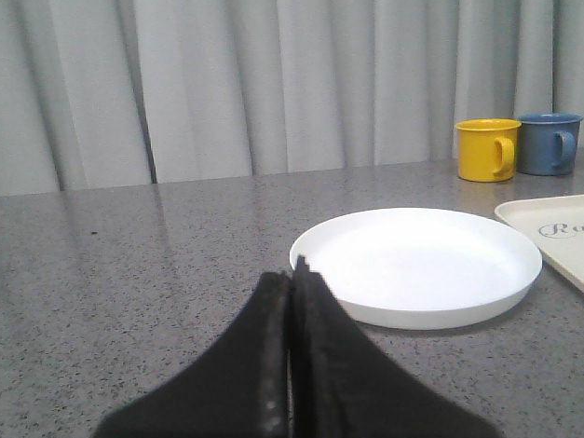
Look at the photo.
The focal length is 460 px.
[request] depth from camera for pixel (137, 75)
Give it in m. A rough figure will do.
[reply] 0.68
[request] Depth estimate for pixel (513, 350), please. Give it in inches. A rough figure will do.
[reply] 10
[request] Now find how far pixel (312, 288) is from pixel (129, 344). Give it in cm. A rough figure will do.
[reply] 24
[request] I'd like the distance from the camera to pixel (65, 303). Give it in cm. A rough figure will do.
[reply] 37
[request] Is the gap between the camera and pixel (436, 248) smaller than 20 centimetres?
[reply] Nope.
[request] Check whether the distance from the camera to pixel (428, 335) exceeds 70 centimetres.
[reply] Nope.
